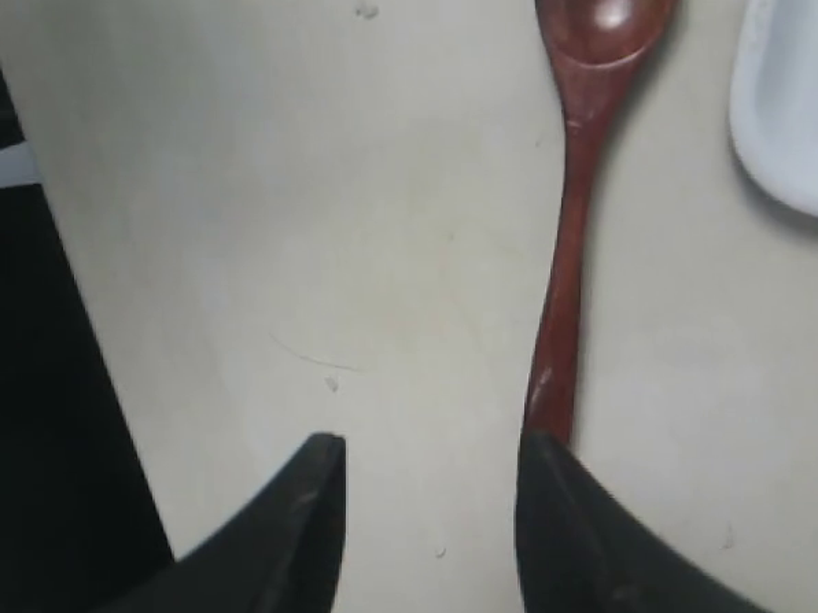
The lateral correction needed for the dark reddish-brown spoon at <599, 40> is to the right.
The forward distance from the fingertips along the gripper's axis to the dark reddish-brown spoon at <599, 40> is 9.8 cm.
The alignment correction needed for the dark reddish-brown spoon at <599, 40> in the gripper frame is 4.6 cm right and 7.4 cm up.
